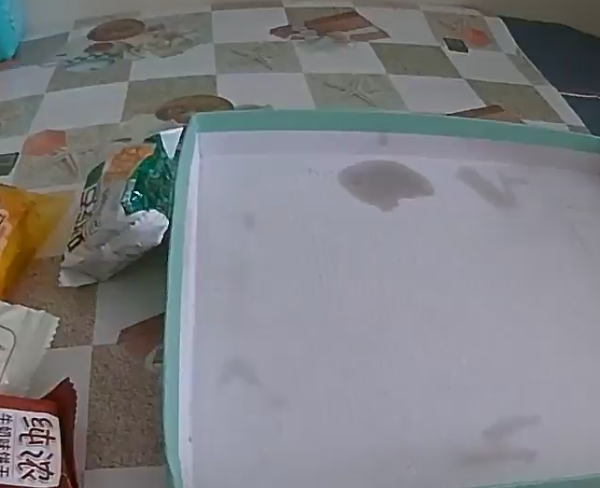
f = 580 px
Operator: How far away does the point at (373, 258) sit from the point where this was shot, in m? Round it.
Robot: Approximately 0.29 m.
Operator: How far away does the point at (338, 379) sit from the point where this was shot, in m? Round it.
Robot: Approximately 0.24 m.
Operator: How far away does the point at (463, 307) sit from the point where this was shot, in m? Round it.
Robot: Approximately 0.28 m.
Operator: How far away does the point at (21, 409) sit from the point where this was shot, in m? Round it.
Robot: Approximately 0.19 m.
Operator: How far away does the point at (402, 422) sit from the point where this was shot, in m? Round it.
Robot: Approximately 0.23 m.
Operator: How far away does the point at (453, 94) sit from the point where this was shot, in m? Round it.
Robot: Approximately 0.43 m.
